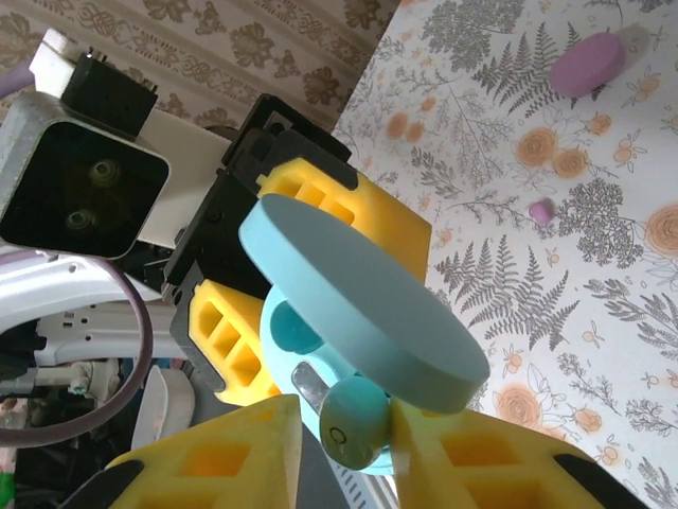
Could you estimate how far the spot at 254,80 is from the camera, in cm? The camera is 67 cm from the spot at 254,80.
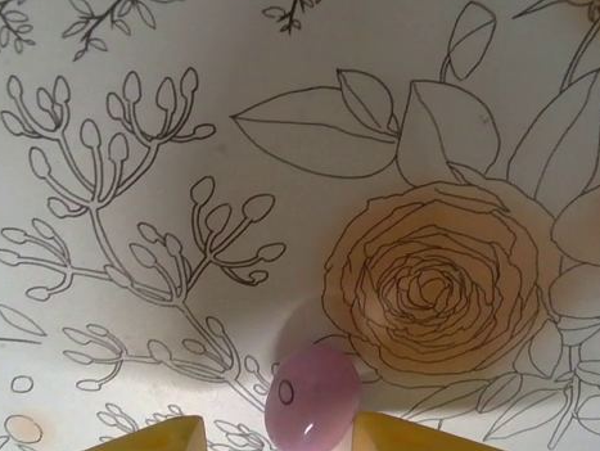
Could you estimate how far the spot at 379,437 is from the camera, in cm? The camera is 8 cm from the spot at 379,437.
